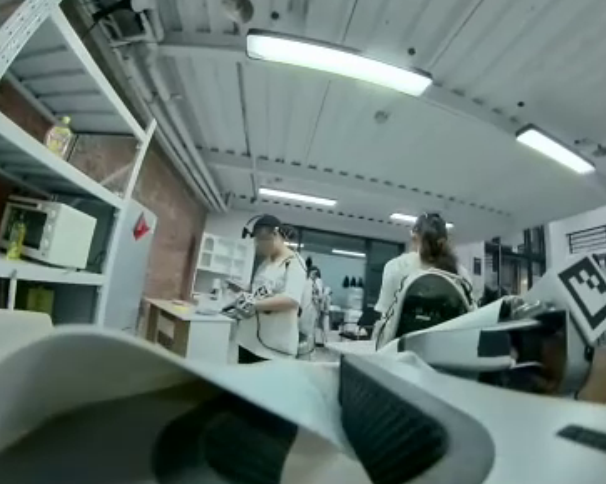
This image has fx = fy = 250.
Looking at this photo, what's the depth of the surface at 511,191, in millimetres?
3085 mm.
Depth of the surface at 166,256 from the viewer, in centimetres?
338.7 cm.
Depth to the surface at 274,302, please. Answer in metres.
1.386 m.
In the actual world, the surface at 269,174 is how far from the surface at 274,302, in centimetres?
253.7 cm.
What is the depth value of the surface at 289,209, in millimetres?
4644 mm.
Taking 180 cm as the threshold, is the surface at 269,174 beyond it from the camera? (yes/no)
Yes.
